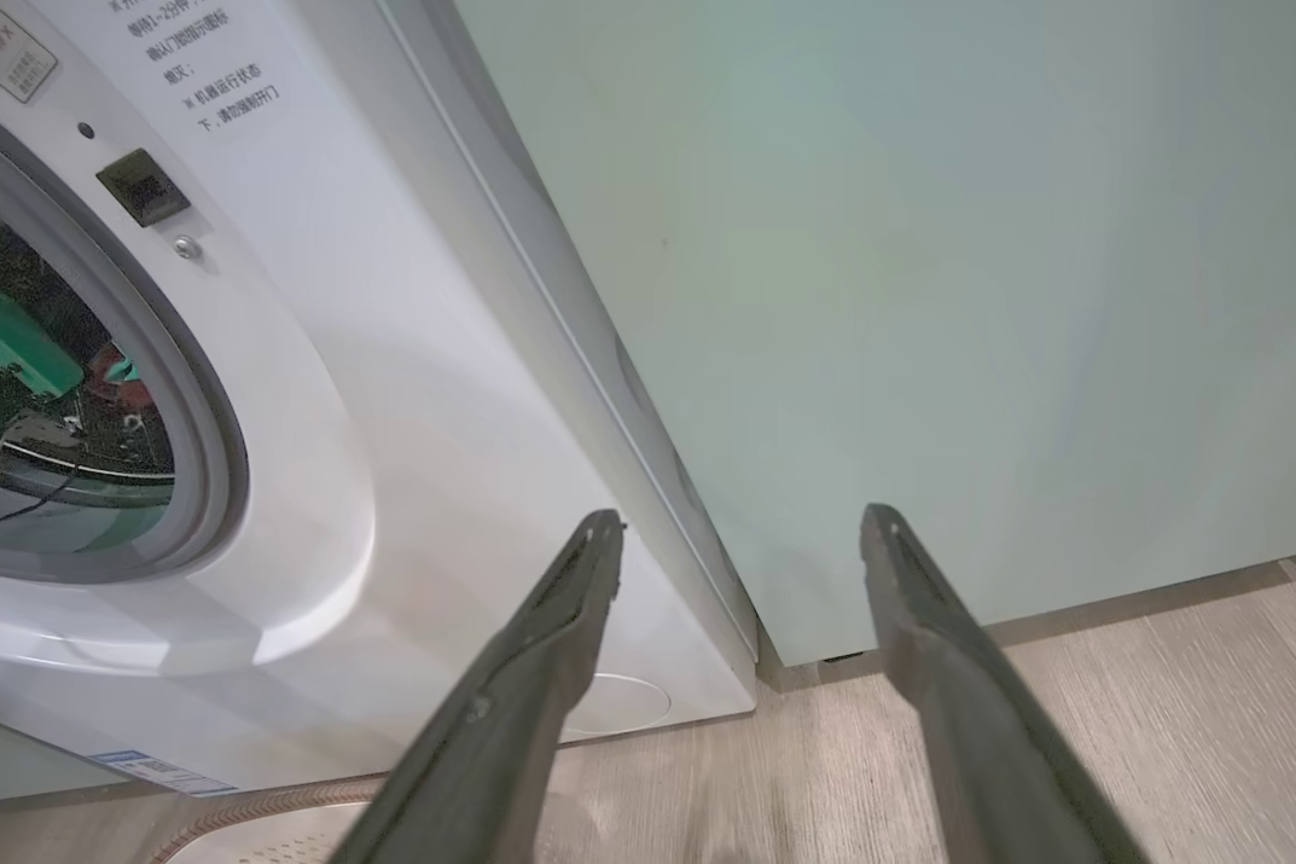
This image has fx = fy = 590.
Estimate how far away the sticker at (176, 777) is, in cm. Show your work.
Physical size ≈ 10.6 cm
Edges: (106, 754), (221, 792)
Size in the image = √((221 - 106)² + (792 - 754)²) = 121 px
Depth = focal length × physical size / size in the image = 590 × 10.6 / 121 = 51.7 cm
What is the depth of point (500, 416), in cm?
25.3
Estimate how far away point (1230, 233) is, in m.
0.223
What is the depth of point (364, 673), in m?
0.397
